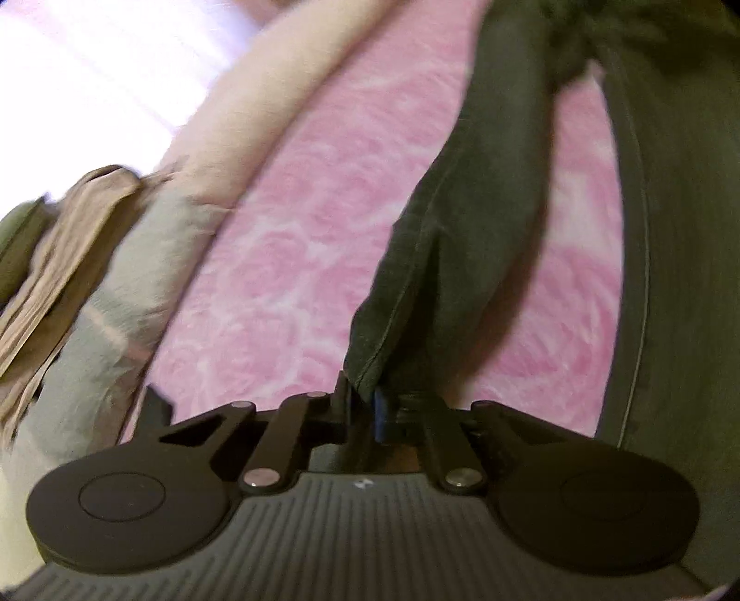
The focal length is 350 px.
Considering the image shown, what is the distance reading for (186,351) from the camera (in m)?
0.41

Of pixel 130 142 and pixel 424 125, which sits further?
pixel 130 142

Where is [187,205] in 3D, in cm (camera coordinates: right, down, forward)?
(-26.6, -14.4, 45.6)

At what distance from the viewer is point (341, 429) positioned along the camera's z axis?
101 millimetres

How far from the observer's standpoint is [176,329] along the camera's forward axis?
1.482 ft

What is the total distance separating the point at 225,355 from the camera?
1.144 ft

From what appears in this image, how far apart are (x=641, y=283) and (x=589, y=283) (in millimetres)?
33

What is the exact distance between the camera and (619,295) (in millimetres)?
151

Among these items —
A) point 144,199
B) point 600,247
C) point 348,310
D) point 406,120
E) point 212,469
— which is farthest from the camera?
point 144,199

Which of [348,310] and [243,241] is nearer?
[348,310]

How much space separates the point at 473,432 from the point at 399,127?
35.4cm

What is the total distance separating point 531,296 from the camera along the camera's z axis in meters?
0.18

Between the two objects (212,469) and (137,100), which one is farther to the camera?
(137,100)

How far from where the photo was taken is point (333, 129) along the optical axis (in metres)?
0.44

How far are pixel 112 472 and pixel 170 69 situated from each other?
75.42 inches

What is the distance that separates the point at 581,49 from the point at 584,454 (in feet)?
1.16

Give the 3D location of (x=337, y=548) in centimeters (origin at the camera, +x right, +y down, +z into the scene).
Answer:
(-0.4, 3.9, 4.4)

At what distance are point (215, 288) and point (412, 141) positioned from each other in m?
0.30

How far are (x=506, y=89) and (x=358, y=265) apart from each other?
0.19 metres

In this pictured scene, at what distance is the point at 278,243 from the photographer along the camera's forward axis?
1.256ft

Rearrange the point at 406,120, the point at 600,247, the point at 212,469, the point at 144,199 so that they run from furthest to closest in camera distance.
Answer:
the point at 144,199
the point at 406,120
the point at 600,247
the point at 212,469

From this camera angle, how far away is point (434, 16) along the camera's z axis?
0.48 meters

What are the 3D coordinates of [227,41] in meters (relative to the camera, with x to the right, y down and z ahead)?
(-0.743, -1.414, 1.369)
